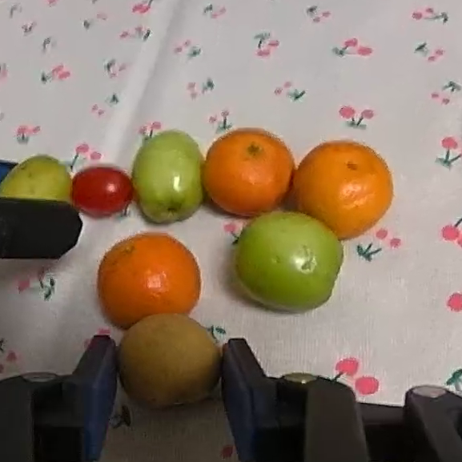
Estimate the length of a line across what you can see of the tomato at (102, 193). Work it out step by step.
Actual span ≈ 1.9 cm
Edges: (102, 165), (102, 216)
Span in pixels = 216 - 165 = 51 px
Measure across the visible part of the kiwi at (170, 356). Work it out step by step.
Actual span ≈ 2.3 cm
Edges: (166, 313), (175, 406)
Span in pixels = sqrt((175 - 166)^2 + (406 - 313)^2) = 93 px
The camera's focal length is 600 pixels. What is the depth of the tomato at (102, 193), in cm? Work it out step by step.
Distance from the camera = focal length * actual span / span in pixels = 600 * 1.9 / 51 = 22.4 cm
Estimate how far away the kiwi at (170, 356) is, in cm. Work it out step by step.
Distance from the camera = focal length * actual span / span in pixels = 600 * 2.3 / 93 = 14.8 cm
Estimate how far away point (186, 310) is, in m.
0.180
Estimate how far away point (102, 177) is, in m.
0.223
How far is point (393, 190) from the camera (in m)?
0.200
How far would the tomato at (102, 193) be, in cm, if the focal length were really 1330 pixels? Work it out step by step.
Distance from the camera = focal length * actual span / span in pixels = 1330 * 1.9 / 51 = 49.5 cm
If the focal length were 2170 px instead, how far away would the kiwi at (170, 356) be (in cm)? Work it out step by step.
Distance from the camera = focal length * actual span / span in pixels = 2170 * 2.3 / 93 = 53.7 cm
